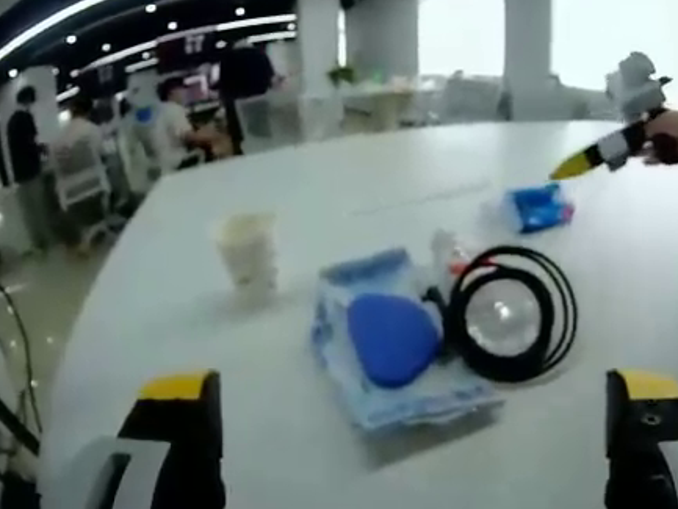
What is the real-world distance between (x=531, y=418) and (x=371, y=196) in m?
0.45

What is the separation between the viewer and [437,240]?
356 mm

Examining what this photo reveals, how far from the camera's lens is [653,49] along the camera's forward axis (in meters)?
1.12

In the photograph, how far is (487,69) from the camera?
2.90 m

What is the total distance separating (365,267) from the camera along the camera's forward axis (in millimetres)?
352

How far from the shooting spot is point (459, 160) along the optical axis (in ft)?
2.40

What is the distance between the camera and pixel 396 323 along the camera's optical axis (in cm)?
28.7

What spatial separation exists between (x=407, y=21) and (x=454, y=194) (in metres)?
4.80

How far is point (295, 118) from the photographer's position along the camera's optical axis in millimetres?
1944

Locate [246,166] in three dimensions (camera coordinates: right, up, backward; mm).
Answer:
(-262, 234, -874)

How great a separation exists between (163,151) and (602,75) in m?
3.32

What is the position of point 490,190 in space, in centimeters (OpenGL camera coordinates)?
(27.4, 11.7, -55.2)

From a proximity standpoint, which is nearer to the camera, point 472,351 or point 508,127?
point 472,351

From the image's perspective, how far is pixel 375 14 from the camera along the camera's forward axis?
4674mm

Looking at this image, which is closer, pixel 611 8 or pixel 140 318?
pixel 140 318

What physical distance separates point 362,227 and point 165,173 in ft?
7.25

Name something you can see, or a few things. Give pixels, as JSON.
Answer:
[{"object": "cable coil", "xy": [511, 314]}]
